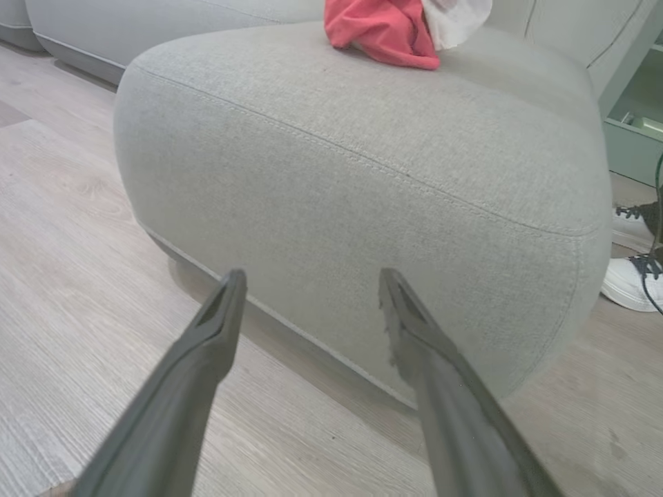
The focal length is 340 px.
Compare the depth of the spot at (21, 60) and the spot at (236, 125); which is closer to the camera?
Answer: the spot at (236, 125)
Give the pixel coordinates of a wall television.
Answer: not in view
